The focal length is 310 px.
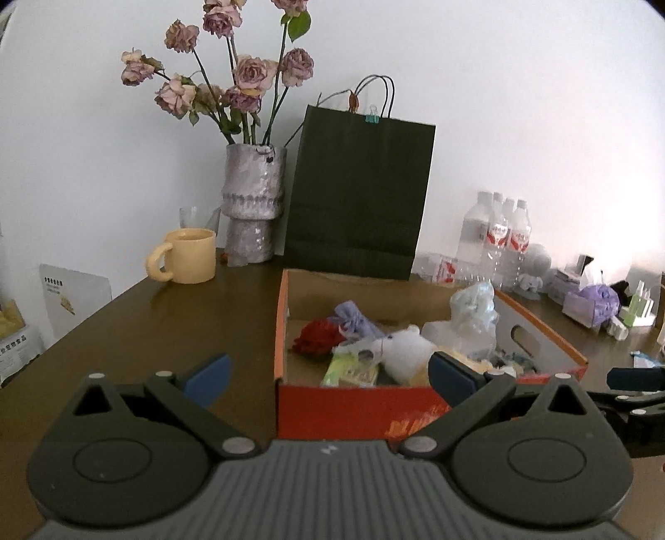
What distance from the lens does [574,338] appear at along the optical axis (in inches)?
18.47

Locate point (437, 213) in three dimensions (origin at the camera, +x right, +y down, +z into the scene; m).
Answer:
(0.249, -0.153, 0.686)

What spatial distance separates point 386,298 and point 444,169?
40.0 cm

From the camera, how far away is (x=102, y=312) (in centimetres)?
35.8

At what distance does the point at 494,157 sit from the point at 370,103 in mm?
318

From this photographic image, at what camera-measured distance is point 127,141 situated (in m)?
0.653

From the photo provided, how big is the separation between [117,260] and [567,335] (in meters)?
1.159

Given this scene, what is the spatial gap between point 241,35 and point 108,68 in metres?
0.440

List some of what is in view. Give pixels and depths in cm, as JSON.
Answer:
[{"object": "green packet", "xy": [353, 371], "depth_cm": 28.5}, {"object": "purple pouch", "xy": [353, 320], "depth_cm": 38.3}]

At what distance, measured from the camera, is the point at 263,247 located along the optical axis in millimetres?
641

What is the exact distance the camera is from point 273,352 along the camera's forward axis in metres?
0.352

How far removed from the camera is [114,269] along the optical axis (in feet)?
2.570

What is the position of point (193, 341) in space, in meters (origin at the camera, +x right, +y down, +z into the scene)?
(-0.167, 0.076, 0.347)

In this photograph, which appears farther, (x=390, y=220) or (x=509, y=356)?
(x=390, y=220)

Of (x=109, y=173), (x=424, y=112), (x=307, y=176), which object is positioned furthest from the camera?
(x=109, y=173)

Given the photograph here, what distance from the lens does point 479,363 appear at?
0.851 feet

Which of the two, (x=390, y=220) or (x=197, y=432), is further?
(x=390, y=220)

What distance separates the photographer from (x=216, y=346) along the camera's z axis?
1.128ft
